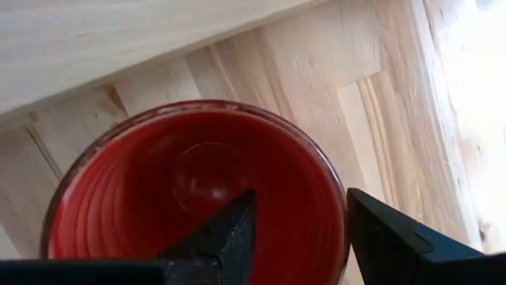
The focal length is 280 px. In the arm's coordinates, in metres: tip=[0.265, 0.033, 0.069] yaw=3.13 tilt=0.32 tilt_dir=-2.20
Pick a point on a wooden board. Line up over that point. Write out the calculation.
Wooden board: pixel (72, 41)
Where the gripper would land: (304, 201)
Offset right in the image: about -0.094 m
Offset up in the image: about 0.065 m
Image right, in the arm's axes = (cos(yaw), sin(yaw)) = (cos(3.13), sin(3.13)) = (-1.000, 0.012)
Image up, in the arm's axes = (-sin(yaw), cos(yaw)) = (-0.012, -1.000)
Move = offset right * image right + offset up * image up = -0.094 * (-1.000, 0.012) + 0.065 * (-0.012, -1.000) = (0.093, -0.066) m
New position = tip + move = (0.265, 0.033) + (0.093, -0.066) = (0.358, -0.033) m
Length of the move = sqrt(0.093^2 + (-0.066)^2) = 0.114 m
Lined up already (within 0.02 m)? 0.114 >= 0.02, so no
